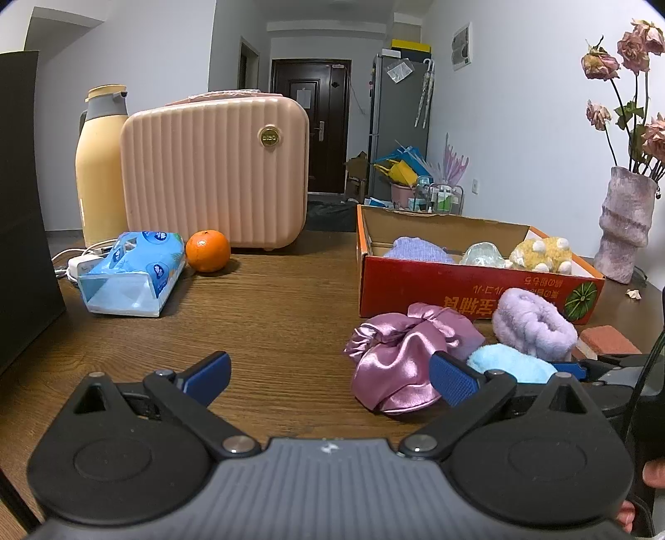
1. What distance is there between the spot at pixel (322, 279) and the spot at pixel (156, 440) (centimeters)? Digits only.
35.4
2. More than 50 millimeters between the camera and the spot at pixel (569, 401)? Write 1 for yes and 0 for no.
1
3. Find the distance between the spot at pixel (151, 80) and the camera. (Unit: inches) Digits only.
79.9
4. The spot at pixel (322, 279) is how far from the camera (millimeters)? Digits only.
405
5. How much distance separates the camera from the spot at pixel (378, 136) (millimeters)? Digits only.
2720
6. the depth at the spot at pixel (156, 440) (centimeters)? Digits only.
5.4
